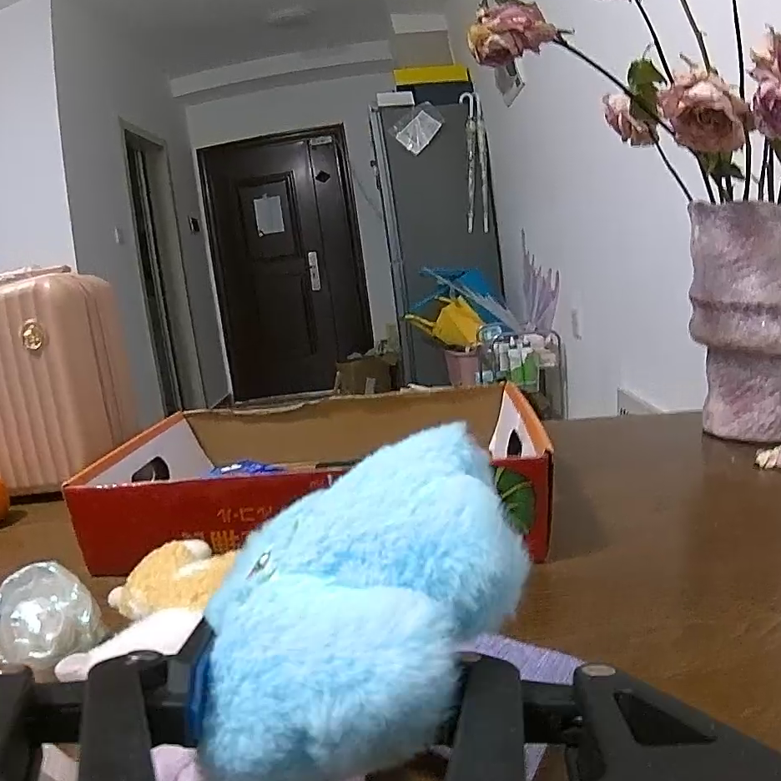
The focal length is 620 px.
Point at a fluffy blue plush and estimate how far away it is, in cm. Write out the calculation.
Location: (341, 617)
Endpoints: (203, 725), (513, 529)
Apparent size = sqrt((513 - 203)**2 + (725 - 529)**2) = 367 px
Real size ~ 6.2 cm
Distance from the camera = focal length * real size / apparent size = 620 * 6.2 / 367 = 10.5 cm
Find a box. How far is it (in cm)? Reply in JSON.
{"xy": [146, 496], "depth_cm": 40.8}
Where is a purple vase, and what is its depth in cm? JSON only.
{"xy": [749, 304], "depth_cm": 46.0}
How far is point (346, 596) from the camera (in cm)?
10.2
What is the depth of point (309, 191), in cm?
453.5
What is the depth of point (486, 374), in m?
2.310
